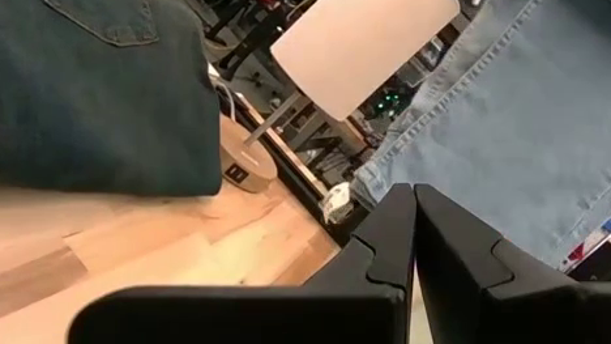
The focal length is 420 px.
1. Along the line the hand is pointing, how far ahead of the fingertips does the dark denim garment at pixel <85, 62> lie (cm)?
26.1
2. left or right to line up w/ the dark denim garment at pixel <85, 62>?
left
